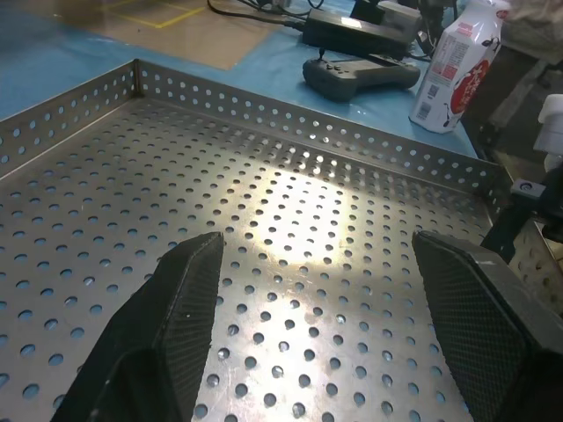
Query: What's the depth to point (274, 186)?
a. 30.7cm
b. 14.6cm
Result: a. 30.7cm
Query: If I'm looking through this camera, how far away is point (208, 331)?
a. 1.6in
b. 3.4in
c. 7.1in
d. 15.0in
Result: b. 3.4in
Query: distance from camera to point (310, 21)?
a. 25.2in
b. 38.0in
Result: a. 25.2in
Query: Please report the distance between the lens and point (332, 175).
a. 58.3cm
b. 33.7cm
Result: b. 33.7cm
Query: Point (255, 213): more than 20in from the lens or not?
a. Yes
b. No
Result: b. No
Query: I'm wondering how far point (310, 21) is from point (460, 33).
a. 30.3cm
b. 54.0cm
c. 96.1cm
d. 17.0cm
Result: a. 30.3cm
